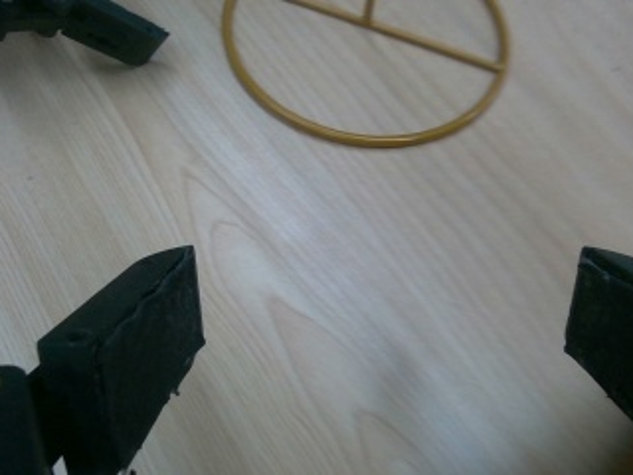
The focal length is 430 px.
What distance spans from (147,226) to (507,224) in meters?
0.169

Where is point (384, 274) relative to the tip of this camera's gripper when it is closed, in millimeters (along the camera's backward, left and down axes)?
(-81, -14, 10)

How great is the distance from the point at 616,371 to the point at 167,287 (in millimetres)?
83

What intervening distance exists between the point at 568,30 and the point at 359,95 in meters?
0.144

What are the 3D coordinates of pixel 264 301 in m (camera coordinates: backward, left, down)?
(-0.187, 0.022, 0.028)

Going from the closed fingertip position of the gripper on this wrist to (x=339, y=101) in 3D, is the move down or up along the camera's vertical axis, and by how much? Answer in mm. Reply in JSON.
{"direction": "up", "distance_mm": 79}

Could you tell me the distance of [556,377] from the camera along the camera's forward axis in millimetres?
177

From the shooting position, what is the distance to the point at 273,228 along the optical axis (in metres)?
0.200

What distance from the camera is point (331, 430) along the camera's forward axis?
0.552ft

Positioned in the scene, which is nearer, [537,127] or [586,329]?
[586,329]

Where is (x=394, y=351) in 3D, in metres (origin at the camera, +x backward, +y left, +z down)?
(-0.180, -0.033, 0.048)

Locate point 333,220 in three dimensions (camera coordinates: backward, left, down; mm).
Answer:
(-203, -8, -8)

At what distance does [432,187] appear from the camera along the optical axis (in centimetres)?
21.0

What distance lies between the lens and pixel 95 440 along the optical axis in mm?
64

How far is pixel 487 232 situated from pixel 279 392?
0.119 m

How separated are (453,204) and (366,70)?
9.3 cm

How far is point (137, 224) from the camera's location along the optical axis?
0.200 meters

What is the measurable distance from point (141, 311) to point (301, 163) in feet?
0.505

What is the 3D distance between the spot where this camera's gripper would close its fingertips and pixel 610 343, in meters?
0.054

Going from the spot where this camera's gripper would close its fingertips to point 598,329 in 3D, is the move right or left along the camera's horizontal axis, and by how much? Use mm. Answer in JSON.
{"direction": "right", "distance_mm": 37}

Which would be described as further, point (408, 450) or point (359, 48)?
point (359, 48)

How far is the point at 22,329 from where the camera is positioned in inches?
7.13

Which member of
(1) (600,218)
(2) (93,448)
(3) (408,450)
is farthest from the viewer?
(1) (600,218)

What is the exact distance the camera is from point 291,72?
0.237 m

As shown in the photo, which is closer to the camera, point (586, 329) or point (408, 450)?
point (586, 329)

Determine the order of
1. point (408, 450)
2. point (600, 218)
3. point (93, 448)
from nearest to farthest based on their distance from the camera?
point (93, 448)
point (408, 450)
point (600, 218)

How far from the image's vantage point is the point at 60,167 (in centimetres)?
21.0
